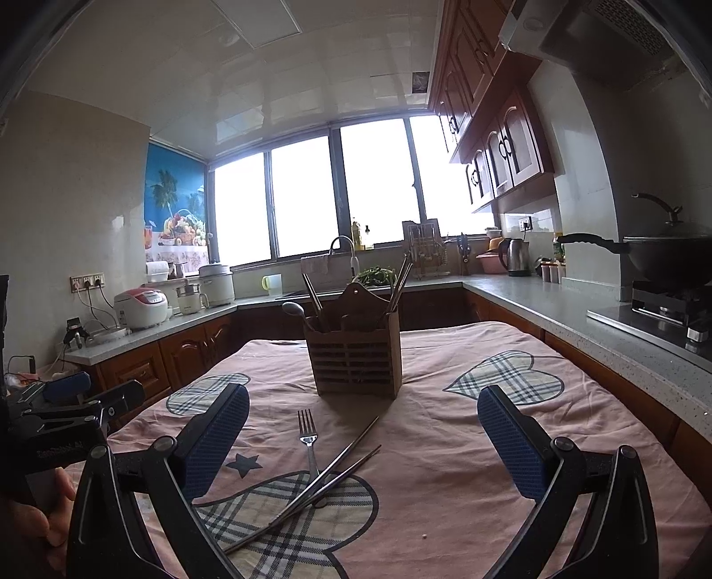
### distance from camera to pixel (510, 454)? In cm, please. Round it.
Approx. 8 cm.

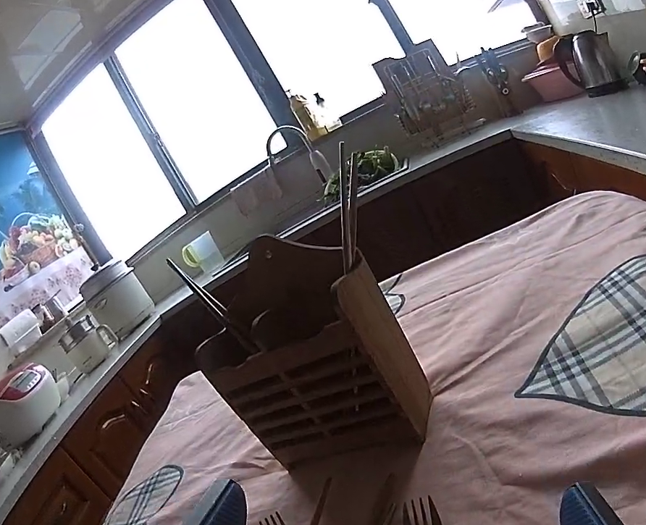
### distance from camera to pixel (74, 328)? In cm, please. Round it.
Approx. 156 cm.

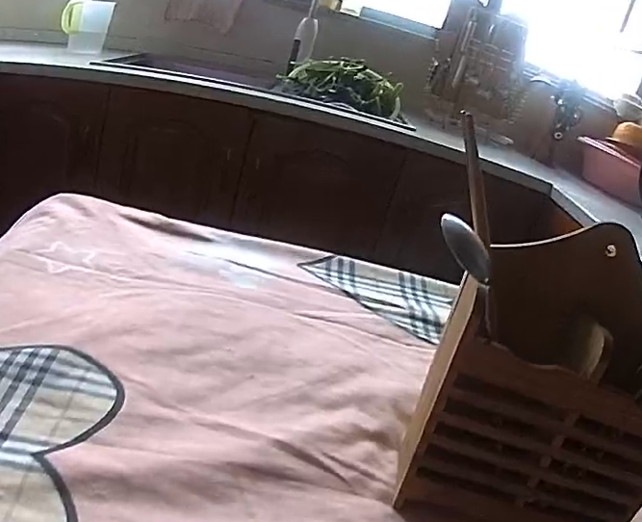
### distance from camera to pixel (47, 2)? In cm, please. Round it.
Approx. 173 cm.

